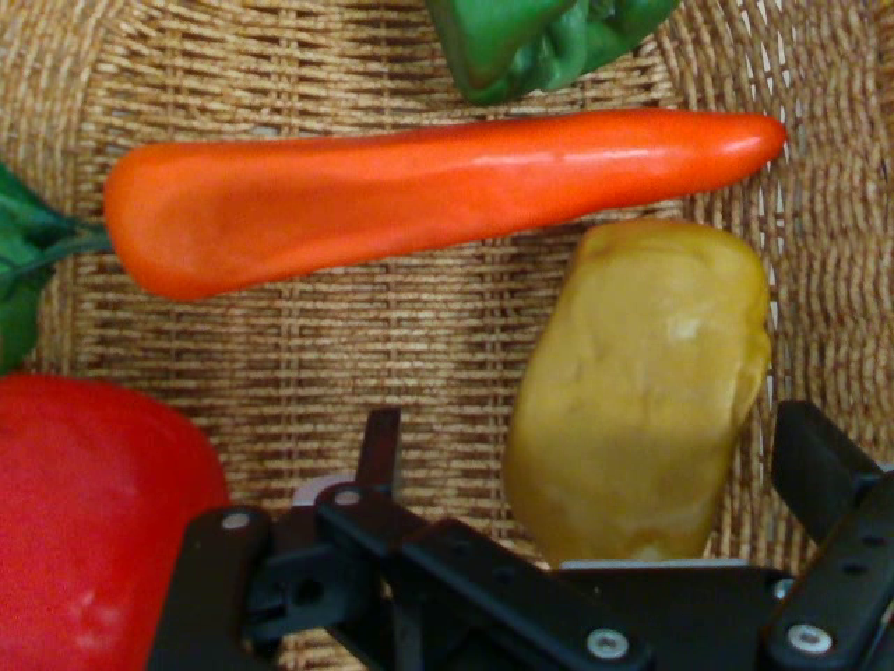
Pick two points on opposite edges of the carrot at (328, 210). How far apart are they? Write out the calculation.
Real size: about 16.3 cm
Opposite edges: (108, 227), (737, 180)
Size in the image = sqrt((737 - 108)^2 + (227 - 180)^2) = 631 px
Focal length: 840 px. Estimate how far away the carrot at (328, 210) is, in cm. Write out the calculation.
Distance from the camera = focal length * real size / size in the image = 840 * 16.3 / 631 = 21.7 cm
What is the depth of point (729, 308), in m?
0.195
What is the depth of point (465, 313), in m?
0.246
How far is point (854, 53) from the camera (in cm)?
20.4
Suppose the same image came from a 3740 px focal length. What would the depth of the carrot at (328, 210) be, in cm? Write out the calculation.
Distance from the camera = focal length * real size / size in the image = 3740 * 16.3 / 631 = 96.6 cm
